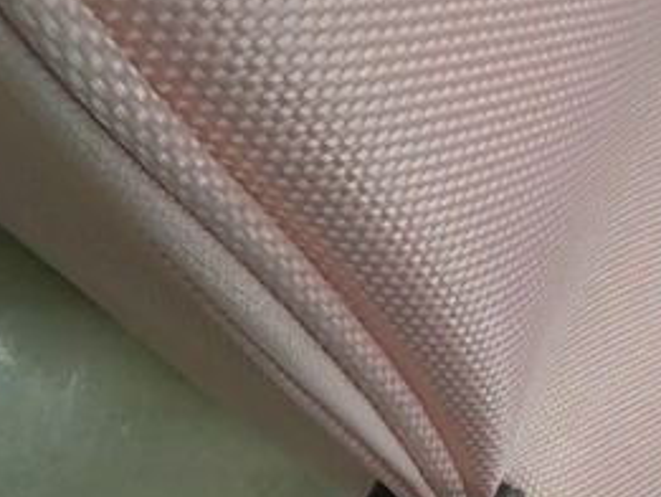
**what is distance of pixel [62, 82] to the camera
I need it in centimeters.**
Pixel [62, 82] sits about 8.6 centimeters away.

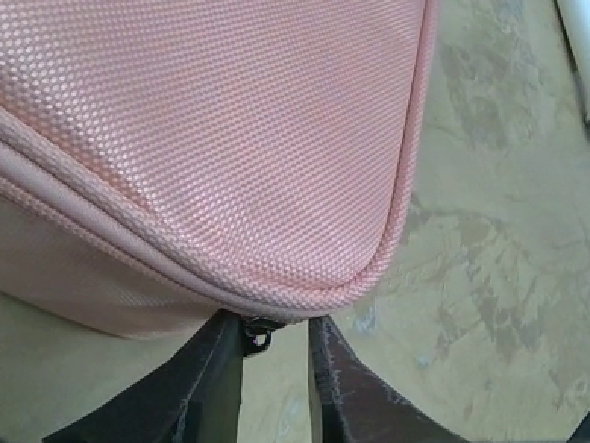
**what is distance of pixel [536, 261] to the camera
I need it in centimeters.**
Pixel [536, 261] sits about 44.4 centimeters away.

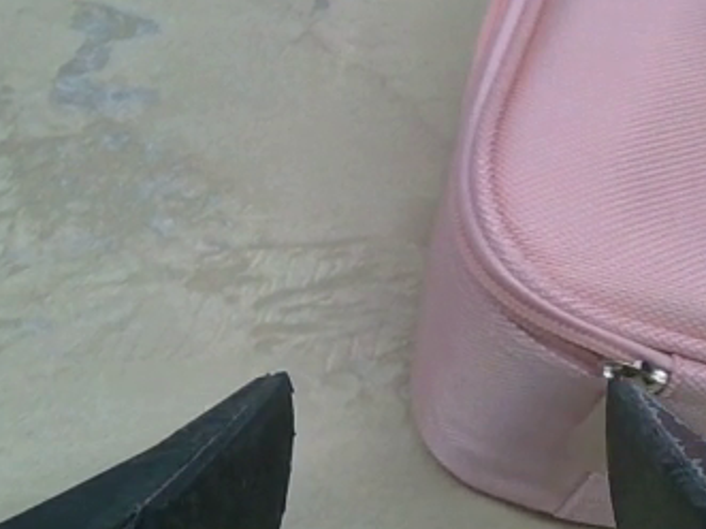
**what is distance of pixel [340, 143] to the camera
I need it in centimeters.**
Pixel [340, 143] sits about 30.4 centimeters away.

